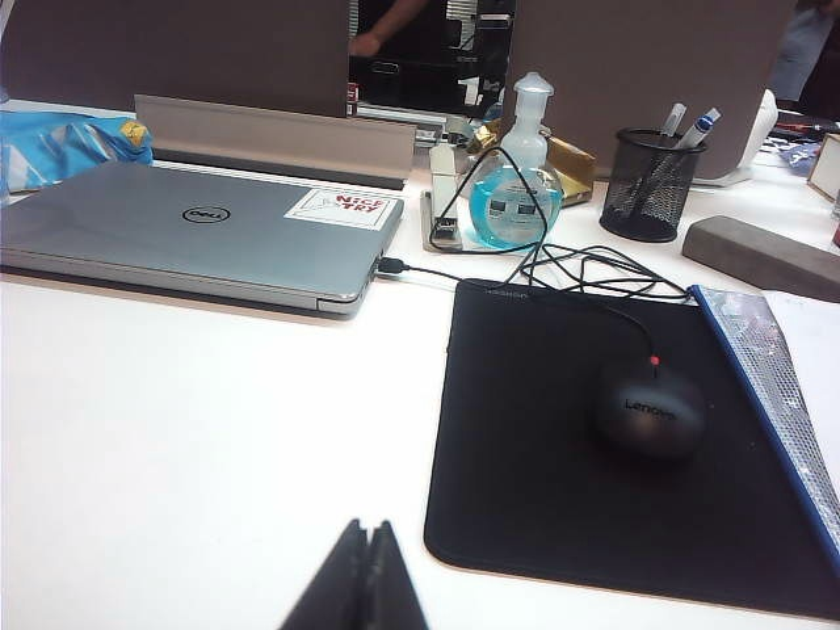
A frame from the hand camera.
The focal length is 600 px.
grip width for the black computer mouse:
0.060 metres.
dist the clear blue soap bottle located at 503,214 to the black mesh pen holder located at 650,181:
0.177 metres.
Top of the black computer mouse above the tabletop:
0.034 metres.
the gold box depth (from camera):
0.719 metres.
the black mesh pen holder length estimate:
0.114 metres.
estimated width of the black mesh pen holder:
0.081 metres.
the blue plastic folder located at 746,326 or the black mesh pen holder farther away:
The black mesh pen holder.
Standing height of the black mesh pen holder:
0.097 metres.
